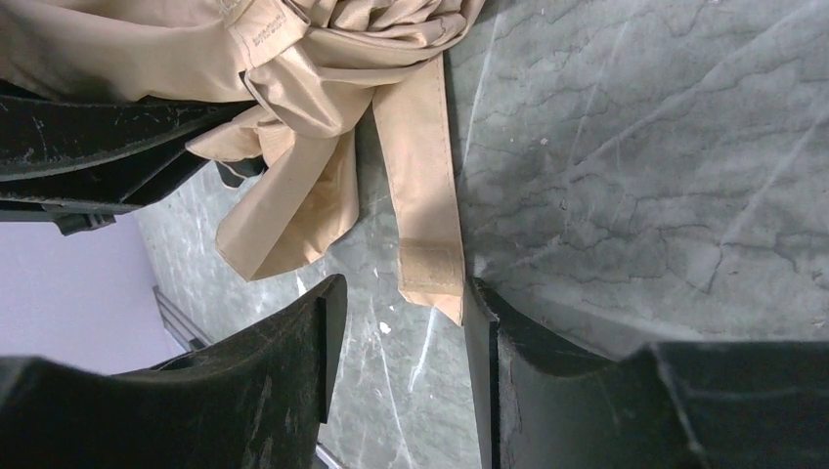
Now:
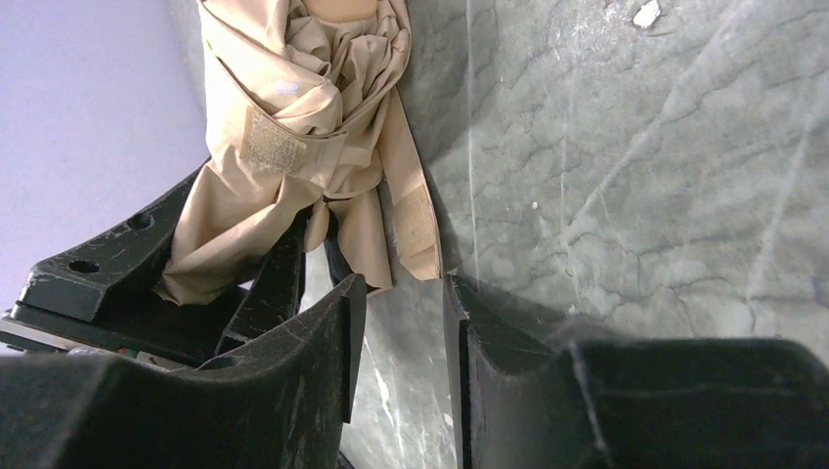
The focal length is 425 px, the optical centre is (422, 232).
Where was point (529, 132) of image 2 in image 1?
[559, 71]
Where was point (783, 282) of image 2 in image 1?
[754, 234]
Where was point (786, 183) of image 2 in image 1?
[785, 160]
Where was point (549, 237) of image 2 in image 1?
[551, 173]
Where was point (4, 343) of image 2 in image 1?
out of view
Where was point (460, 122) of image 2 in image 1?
[479, 44]
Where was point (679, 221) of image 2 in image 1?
[685, 176]
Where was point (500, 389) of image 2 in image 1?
on the gripper
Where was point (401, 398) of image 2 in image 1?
hidden
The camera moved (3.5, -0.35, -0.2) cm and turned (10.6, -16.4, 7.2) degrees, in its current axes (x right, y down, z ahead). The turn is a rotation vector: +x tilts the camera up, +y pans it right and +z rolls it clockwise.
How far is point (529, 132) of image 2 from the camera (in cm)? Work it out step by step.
In image 1: (559, 71)
Lens distortion: small
Without the rotation = (559, 71) rotated by (-10.6, 16.4, -7.2) degrees = (678, 116)
Shift in x = 678 - 529 = 149 px
Pixels from centre = 678 - 422 = 256 px
Depth = (focal length * move right - pixels from centre * move ahead) / shift = (425 * 3.5 - 256 * (-0.2)) / 149 = (1487.5 - (-51.2)) / 149 = 1538.7 / 149 = 10.3 cm
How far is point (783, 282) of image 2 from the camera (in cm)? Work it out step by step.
In image 1: (754, 234)
Lens distortion: small
Without the rotation = (754, 234) rotated by (-10.6, 16.4, -7.2) degrees = (1023, 262)
Shift in x = 1023 - 783 = 240 px
Pixels from centre = 1023 - 422 = 601 px
Depth = (focal length * move right - pixels from centre * move ahead) / shift = (425 * 3.5 - 601 * (-0.2)) / 240 = (1487.5 - (-120.2)) / 240 = 1607.7 / 240 = 6.7 cm
